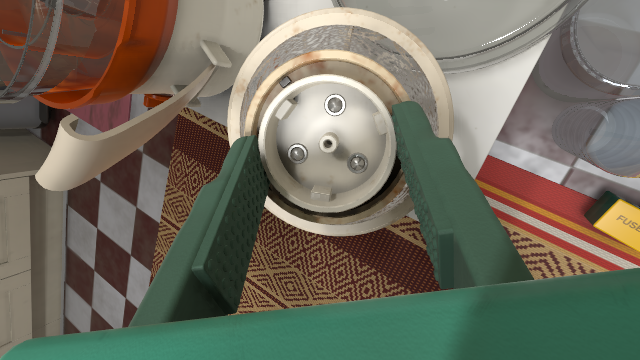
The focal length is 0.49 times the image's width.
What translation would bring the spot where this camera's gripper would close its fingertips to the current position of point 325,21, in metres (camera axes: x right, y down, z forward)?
(0.000, -0.061, 0.022)

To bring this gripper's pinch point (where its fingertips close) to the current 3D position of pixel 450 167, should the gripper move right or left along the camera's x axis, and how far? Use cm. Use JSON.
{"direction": "right", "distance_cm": 3.2}

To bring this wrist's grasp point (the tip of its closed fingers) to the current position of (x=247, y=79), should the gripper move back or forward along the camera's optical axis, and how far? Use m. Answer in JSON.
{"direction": "forward", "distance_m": 0.034}

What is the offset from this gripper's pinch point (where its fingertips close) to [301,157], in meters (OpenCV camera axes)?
(-0.012, 0.011, 0.008)

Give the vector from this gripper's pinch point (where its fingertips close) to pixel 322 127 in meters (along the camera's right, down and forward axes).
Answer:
(-0.002, -0.003, 0.004)

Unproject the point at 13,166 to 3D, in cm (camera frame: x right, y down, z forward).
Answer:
(-109.8, -4.8, 114.7)

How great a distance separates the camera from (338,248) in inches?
31.14

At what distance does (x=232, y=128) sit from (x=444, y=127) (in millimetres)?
119

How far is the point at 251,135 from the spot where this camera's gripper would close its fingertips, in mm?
35

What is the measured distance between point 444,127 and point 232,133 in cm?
12.0

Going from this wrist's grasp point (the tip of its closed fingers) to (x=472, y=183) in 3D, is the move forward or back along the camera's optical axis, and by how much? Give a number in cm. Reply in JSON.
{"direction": "back", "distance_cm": 6.5}

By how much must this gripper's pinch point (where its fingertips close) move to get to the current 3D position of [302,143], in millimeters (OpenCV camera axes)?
(-12, 4, 7)

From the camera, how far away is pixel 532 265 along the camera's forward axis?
23.73 inches

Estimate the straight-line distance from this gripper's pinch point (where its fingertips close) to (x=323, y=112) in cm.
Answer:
1.0

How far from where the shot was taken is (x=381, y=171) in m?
0.136

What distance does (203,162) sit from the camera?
3.115ft

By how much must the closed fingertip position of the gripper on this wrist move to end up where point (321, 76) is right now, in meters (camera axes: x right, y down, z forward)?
(-0.003, -0.019, -0.021)

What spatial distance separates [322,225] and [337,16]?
0.117 metres

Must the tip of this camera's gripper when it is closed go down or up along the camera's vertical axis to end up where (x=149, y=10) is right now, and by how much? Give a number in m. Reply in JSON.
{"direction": "up", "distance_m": 0.085}

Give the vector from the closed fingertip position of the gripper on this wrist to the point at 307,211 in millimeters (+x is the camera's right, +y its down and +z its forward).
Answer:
(-9, 36, 10)
